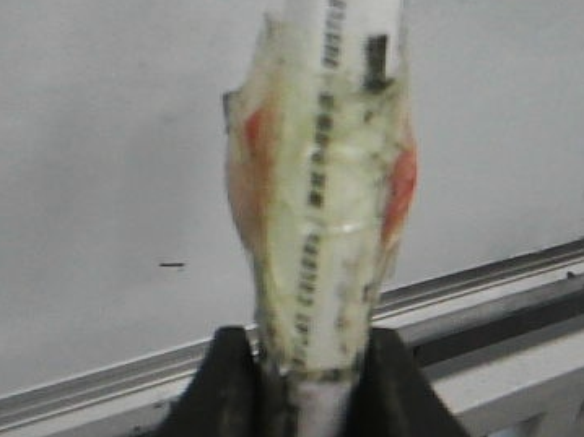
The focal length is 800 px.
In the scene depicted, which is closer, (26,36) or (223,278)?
(26,36)

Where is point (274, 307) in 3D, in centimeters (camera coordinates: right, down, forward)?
(-0.2, 1.1, 10.1)

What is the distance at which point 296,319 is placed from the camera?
100 mm

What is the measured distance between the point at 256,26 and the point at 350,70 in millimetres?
65

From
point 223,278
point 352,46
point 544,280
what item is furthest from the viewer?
point 544,280

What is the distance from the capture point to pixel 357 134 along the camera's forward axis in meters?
0.091

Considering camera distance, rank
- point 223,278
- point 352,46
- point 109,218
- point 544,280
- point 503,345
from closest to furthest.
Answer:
point 352,46 < point 109,218 < point 223,278 < point 544,280 < point 503,345

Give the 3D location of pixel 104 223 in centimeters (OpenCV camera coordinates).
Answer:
(-3.6, 0.1, 15.7)

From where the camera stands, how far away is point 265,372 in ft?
0.343

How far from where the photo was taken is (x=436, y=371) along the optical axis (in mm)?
255

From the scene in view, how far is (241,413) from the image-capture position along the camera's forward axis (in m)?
0.091

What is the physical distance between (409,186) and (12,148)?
7.5 cm

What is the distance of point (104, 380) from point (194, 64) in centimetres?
7.6

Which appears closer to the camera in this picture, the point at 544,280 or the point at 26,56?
the point at 26,56

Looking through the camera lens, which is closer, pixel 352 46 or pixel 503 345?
pixel 352 46

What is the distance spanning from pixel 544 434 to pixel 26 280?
0.209 metres

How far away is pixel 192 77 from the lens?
0.148 m

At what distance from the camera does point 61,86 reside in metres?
0.138

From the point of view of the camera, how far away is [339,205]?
0.094m

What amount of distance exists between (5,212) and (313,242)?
0.244 feet

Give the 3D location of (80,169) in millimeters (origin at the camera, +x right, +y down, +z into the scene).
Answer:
(-39, -9, 148)

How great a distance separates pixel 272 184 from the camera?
0.095 m

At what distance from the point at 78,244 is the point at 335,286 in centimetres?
7.6
